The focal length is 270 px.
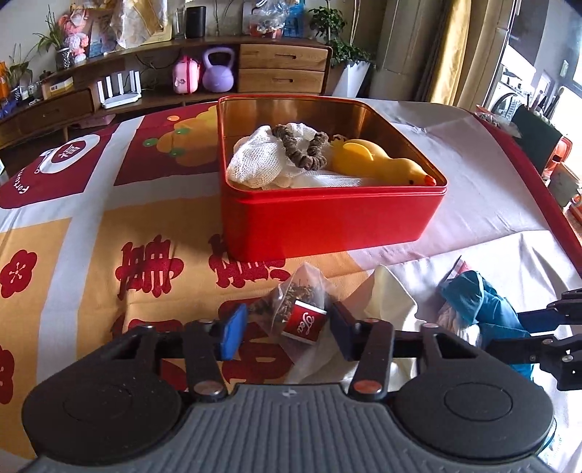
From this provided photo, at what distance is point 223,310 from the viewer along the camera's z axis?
6.53 inches

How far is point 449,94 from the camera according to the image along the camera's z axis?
1.264m

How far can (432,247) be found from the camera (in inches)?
8.99

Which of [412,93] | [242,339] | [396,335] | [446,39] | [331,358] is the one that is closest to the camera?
[396,335]

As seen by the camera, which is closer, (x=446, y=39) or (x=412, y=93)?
(x=446, y=39)

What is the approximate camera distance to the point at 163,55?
4.120 ft

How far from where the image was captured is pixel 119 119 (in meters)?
1.340

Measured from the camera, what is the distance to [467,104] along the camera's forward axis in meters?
1.299

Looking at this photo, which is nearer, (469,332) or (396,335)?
(396,335)

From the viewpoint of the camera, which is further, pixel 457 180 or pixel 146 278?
pixel 457 180

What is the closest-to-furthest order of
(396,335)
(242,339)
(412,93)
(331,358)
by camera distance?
(396,335)
(331,358)
(242,339)
(412,93)

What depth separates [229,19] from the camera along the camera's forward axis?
1.230m

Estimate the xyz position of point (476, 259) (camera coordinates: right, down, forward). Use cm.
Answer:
(18.4, 1.7, 21.9)

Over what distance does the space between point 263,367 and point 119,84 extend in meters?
1.723

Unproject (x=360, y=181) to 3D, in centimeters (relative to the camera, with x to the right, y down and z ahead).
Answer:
(5.7, -4.8, 20.6)

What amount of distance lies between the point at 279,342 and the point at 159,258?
108 mm

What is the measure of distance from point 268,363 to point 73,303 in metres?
0.148

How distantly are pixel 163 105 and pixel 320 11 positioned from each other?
1094mm

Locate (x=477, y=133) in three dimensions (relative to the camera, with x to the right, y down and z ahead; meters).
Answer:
(0.358, -0.205, 0.390)

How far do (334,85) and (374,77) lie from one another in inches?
12.87

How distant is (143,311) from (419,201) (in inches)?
8.35

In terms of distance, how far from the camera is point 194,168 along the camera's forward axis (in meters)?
0.269

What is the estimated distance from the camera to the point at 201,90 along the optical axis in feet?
4.279
